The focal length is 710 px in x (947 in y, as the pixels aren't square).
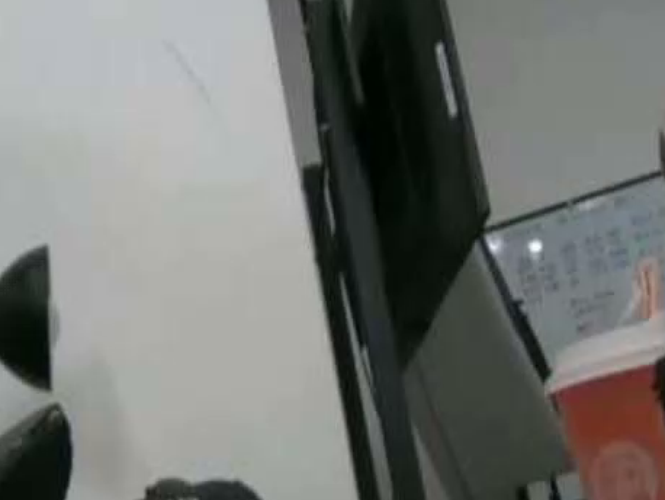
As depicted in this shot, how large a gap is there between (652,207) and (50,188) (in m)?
2.685

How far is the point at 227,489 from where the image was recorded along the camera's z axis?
2.668 ft

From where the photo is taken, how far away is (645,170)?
337.4 centimetres

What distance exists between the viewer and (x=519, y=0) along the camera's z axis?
359.2cm

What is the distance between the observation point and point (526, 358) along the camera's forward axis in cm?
187.3

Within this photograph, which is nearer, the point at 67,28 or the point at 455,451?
the point at 67,28

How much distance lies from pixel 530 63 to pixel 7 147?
293.6 centimetres

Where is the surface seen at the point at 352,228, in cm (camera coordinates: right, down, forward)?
(2.8, -2.2, 108.9)

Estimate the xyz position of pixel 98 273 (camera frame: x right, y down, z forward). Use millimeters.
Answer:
(-316, 25, 942)

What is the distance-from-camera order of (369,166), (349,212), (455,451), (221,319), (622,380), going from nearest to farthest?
(622,380) < (221,319) < (349,212) < (369,166) < (455,451)

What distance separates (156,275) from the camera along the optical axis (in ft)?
3.101

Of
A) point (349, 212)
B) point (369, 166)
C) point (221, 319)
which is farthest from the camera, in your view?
point (369, 166)

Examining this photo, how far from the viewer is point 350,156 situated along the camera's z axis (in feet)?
3.683

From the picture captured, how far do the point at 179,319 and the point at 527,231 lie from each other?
2.256 metres

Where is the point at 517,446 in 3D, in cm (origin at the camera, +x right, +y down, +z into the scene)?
(51.0, 41.1, 196.3)

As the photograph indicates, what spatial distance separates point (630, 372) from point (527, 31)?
332.4cm

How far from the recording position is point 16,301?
0.723 m

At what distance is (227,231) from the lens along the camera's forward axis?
0.964 m

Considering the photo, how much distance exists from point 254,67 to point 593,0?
300.2cm

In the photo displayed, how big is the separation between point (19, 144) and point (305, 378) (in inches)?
18.42

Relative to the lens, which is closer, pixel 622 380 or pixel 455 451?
pixel 622 380

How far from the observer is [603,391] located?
433mm

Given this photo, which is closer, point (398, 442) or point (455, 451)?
point (398, 442)
